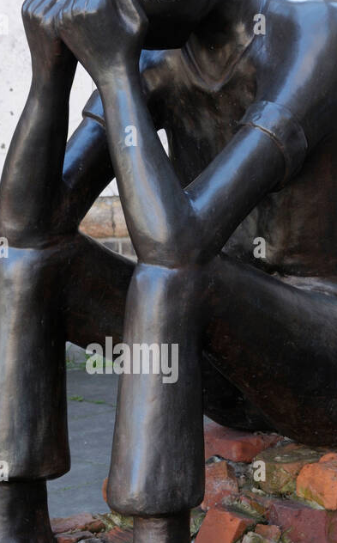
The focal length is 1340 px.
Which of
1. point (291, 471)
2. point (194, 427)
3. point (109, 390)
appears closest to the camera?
point (194, 427)

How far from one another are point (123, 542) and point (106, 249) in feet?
2.38

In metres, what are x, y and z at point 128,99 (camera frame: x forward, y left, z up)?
(2.72, 0.08, 0.34)

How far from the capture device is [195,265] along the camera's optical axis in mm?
2646

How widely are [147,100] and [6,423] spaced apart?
31.3 inches

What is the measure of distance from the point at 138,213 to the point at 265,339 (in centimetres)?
42

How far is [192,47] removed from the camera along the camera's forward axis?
313 cm

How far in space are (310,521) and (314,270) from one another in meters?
0.59

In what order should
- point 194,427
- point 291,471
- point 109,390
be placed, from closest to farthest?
1. point 194,427
2. point 291,471
3. point 109,390

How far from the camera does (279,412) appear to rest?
304cm

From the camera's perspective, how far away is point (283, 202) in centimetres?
312

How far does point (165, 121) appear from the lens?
3.29 m

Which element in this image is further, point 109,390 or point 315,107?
point 109,390

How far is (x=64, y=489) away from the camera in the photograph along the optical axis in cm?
515

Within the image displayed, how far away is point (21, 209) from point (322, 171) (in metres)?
0.70

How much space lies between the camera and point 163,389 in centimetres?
262

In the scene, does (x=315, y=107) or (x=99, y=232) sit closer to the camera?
(x=315, y=107)

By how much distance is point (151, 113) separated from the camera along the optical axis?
129 inches

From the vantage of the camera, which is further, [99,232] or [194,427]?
[99,232]

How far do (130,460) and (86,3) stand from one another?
0.90 metres

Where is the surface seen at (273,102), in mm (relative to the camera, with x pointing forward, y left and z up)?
(2856, -218, 350)

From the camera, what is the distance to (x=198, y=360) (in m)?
2.69

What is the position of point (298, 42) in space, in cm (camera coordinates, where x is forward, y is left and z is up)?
(295, -28, 49)
